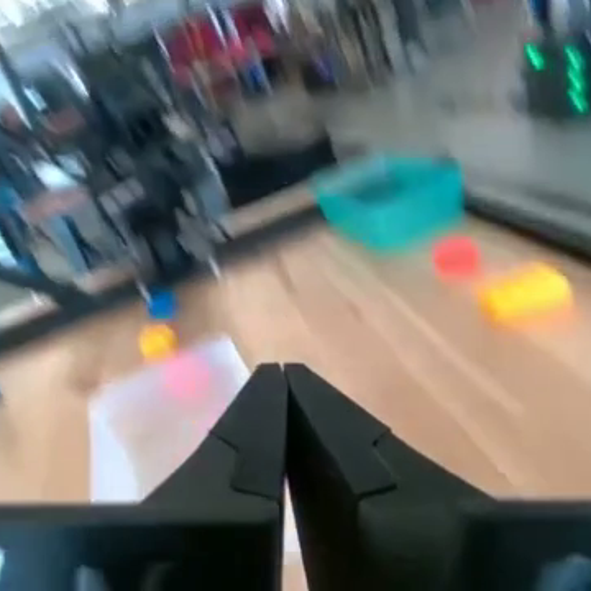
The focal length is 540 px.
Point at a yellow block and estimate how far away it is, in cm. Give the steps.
Position in the image: (524, 296)
Edges: (484, 310), (567, 279)
Span in pixels = sqrt((567 - 484)**2 + (310 - 279)**2) = 89 px
Real span ~ 7.3 cm
Depth = focal length * real span / span in pixels = 540 * 7.3 / 89 = 44.3 cm
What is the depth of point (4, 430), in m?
0.586
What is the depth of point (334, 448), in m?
0.069
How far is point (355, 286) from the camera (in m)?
0.598
